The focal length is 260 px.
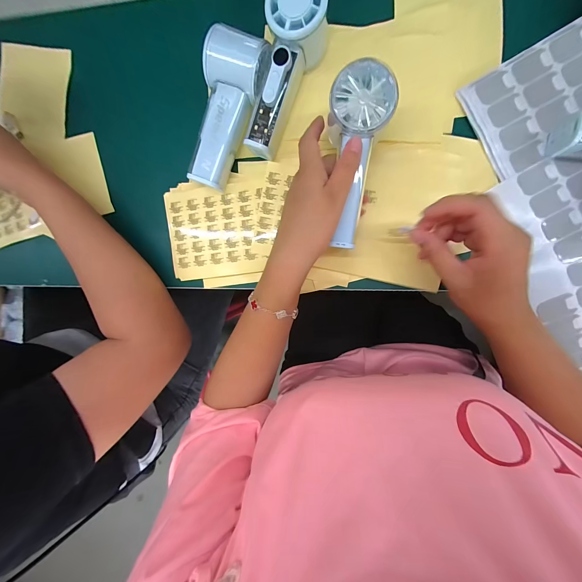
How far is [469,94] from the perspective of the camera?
27.1 centimetres

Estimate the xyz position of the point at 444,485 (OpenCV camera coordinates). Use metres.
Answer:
(0.099, 0.125, 0.168)

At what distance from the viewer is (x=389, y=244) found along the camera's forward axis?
0.946ft

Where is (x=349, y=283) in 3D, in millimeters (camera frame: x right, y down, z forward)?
(69, -9, 307)

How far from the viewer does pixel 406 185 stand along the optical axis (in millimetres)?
281

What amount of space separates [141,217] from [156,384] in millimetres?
210

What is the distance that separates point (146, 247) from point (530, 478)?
0.409 meters

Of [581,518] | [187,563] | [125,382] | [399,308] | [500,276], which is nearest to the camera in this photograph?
[581,518]

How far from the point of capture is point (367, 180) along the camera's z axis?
0.288 metres

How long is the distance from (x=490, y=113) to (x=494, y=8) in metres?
0.103

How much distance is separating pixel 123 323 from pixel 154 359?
0.050m

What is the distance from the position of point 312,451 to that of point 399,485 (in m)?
0.061

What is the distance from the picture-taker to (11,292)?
2.770ft

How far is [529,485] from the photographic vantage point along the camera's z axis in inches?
6.10

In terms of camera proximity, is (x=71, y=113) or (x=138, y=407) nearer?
(x=138, y=407)

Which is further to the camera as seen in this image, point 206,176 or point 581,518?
point 206,176

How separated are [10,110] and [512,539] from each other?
2.139ft

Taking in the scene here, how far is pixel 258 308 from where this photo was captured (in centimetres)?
24.6

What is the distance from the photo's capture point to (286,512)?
17.2cm

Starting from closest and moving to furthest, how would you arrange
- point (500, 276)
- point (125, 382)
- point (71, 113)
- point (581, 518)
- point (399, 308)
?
1. point (581, 518)
2. point (500, 276)
3. point (125, 382)
4. point (71, 113)
5. point (399, 308)

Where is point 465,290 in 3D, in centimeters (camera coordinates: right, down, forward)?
(15.2, -0.1, 22.8)

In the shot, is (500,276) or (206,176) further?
(206,176)

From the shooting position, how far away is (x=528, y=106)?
0.264 metres
